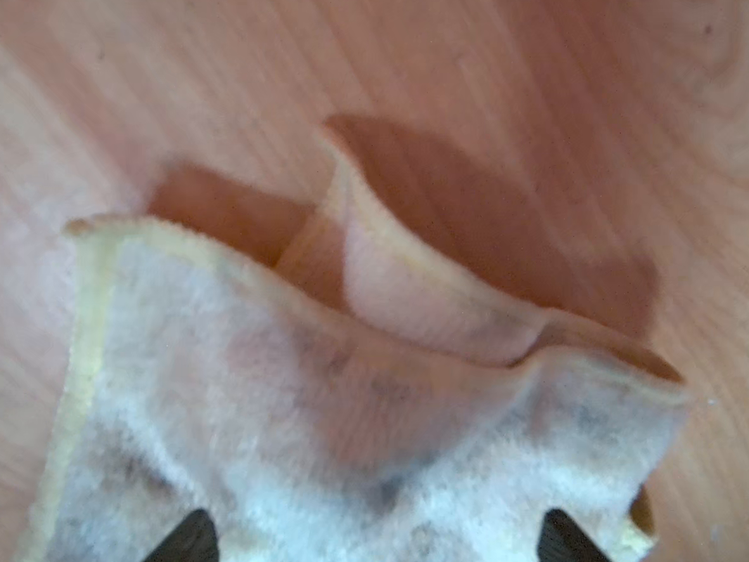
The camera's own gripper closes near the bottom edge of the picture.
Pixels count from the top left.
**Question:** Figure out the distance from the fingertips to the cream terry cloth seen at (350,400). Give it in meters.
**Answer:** About 0.028 m.

